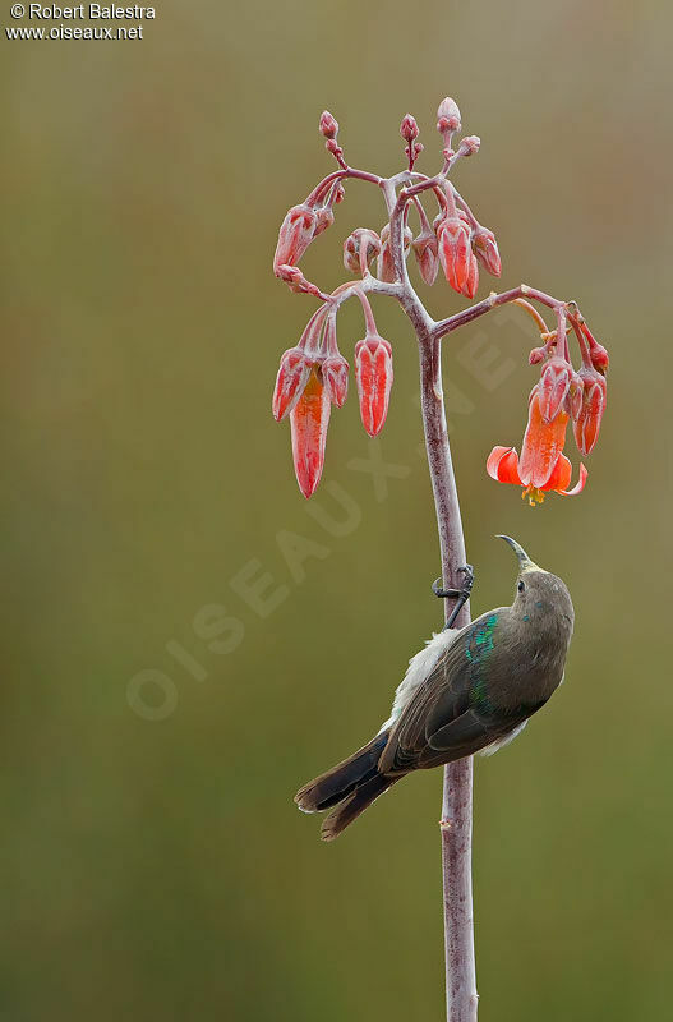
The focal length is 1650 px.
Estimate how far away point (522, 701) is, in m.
0.466
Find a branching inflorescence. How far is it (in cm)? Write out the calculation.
Pixel: (461, 271)
Opposite edges: (308, 198), (584, 482)
Apparent size = √((584 - 308)² + (482 - 198)²) = 396 px
Physical size ≈ 10.0 cm
Distance from the camera = focal length × physical size / apparent size = 1650 × 10.0 / 396 = 41.7 cm
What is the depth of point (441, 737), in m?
0.457
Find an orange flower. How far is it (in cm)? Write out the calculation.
Pixel: (538, 457)
Opposite edges: (533, 505), (538, 387)
Apparent size = √((538 - 533)² + (505 - 387)²) = 118 px
Physical size ≈ 3.1 cm
Distance from the camera = focal length × physical size / apparent size = 1650 × 3.1 / 118 = 43.3 cm
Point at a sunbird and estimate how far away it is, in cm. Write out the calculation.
Pixel: (459, 694)
Opposite edges: (321, 829), (568, 594)
Apparent size = √((568 - 321)² + (829 - 594)²) = 341 px
Physical size ≈ 9.7 cm
Distance from the camera = focal length × physical size / apparent size = 1650 × 9.7 / 341 = 46.9 cm
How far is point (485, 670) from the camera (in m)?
0.470
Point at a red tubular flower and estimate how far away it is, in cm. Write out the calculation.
Pixel: (309, 433)
Opposite edges: (305, 496), (314, 369)
Apparent size = √((314 - 305)² + (496 - 369)²) = 127 px
Physical size ≈ 3.2 cm
Distance from the camera = focal length × physical size / apparent size = 1650 × 3.2 / 127 = 41.6 cm
